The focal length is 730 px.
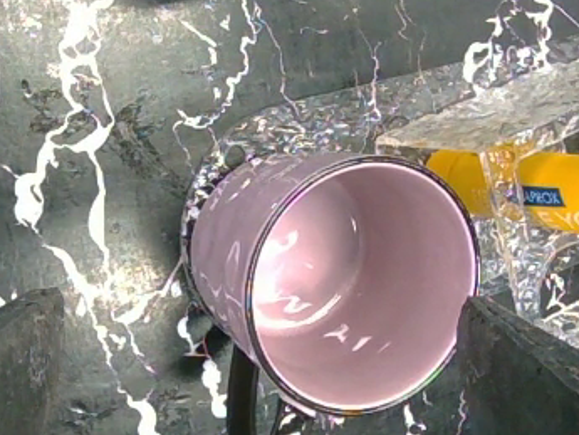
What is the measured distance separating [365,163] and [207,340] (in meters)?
0.127

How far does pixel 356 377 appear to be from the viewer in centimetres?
26.6

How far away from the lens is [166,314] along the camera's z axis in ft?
1.030

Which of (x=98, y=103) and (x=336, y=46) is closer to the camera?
(x=98, y=103)

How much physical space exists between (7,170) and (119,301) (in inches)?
2.78

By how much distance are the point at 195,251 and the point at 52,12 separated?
108mm

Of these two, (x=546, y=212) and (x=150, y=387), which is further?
(x=150, y=387)

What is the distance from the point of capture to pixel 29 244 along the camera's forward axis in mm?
289

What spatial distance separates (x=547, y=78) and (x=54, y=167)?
0.735 feet

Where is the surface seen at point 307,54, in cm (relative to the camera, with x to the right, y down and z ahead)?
(0.8, -7.2, 32.2)

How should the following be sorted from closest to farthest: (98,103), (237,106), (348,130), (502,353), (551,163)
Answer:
(502,353) < (551,163) < (98,103) < (237,106) < (348,130)

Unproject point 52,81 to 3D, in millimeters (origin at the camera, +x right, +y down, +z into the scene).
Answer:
(-94, -54, 284)

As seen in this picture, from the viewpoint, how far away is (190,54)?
303 millimetres

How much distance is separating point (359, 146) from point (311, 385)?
0.127 metres

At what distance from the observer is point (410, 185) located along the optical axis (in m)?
0.258

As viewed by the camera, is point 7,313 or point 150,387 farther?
point 150,387

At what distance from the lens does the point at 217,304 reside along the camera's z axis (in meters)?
0.259

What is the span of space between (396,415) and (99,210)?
0.591ft

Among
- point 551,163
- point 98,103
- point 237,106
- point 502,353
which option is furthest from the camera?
point 237,106

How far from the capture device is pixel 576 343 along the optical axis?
0.297m

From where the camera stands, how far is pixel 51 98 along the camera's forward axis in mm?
284

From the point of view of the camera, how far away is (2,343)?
0.116 metres

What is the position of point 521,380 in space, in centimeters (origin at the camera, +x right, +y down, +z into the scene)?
(3.6, 2.5, 11.3)
